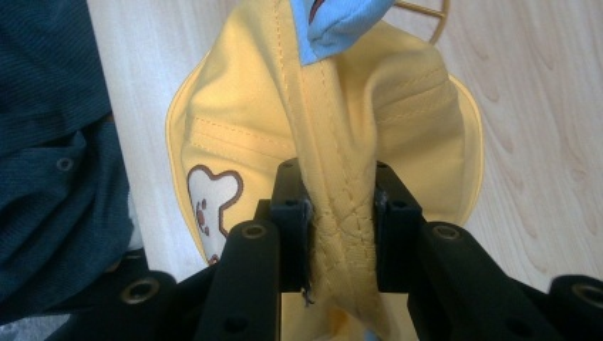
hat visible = Yes
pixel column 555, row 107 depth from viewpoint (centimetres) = 29.8
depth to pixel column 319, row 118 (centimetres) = 8.6
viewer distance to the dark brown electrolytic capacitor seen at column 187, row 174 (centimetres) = Not in this picture
